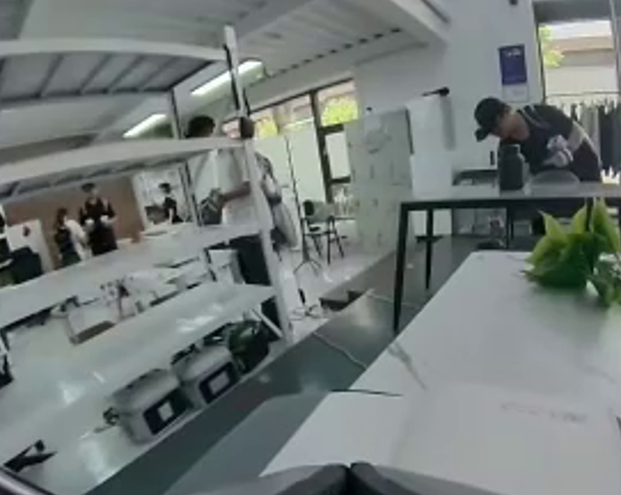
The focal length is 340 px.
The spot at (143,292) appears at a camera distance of 9 feet.
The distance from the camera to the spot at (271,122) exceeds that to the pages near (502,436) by 19 feet.
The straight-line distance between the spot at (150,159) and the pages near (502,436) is 5 feet.
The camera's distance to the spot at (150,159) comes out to 5 feet.
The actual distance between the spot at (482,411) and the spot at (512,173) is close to 5 feet.
